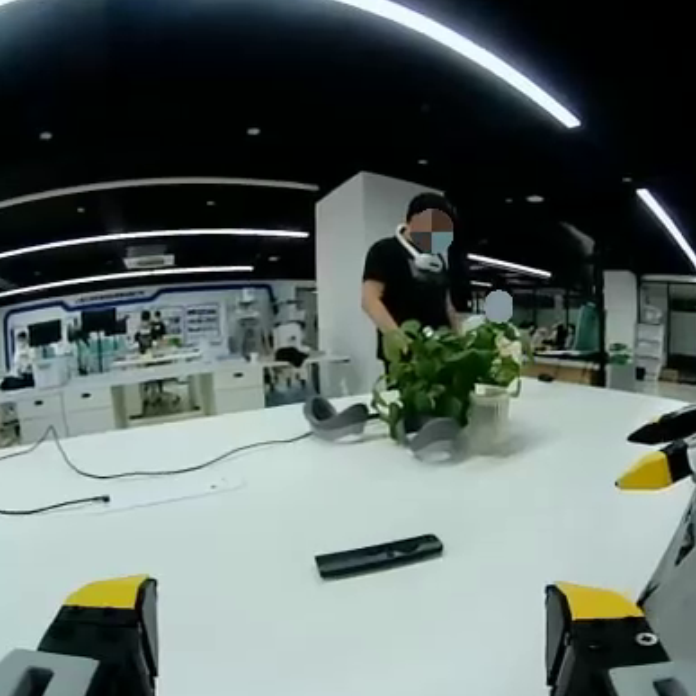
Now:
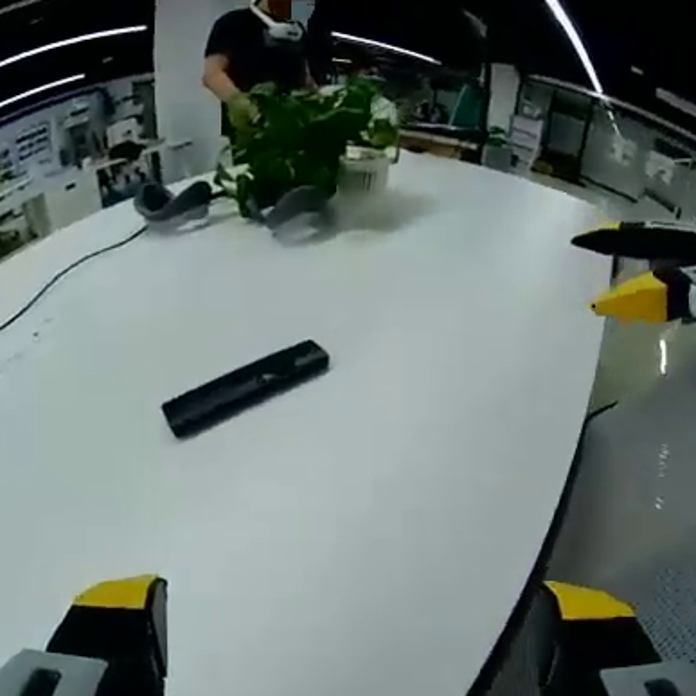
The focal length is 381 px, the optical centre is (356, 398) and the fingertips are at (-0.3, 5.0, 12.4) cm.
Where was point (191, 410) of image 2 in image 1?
[336, 564]
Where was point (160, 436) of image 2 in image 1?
[307, 576]
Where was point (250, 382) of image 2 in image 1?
[382, 554]
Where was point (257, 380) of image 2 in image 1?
[387, 553]
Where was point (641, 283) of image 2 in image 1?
[648, 458]
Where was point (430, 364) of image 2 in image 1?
[521, 557]
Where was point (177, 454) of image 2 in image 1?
[317, 589]
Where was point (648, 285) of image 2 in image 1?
[654, 457]
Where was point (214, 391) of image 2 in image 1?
[355, 555]
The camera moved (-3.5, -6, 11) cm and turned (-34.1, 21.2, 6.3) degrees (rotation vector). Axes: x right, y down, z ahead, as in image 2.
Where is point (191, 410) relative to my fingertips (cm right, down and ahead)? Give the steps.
In image 1: (336, 564)
Lens distortion: too large to triangulate
Depth by eye ≈ 28.0 cm
Right of the camera ≈ -13.0 cm
Down from the camera ≈ 0.9 cm
Offset = (right, down, depth) - fingertips = (-13.0, 0.9, 28.0) - (-0.3, 5.0, 12.4) = (-12.7, -4.1, 15.6) cm
Is that point where the fingertips would close? no
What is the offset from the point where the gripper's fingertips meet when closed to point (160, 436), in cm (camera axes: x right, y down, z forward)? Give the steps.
In image 1: (307, 576)
Lens distortion: too large to triangulate
Depth by eye ≈ 27.5 cm
Right of the camera ≈ -15.6 cm
Down from the camera ≈ 3.0 cm
Offset = (right, down, depth) - fingertips = (-15.6, 3.0, 27.5) - (-0.3, 5.0, 12.4) = (-15.3, -2.0, 15.1) cm
Is that point where the fingertips would close? no
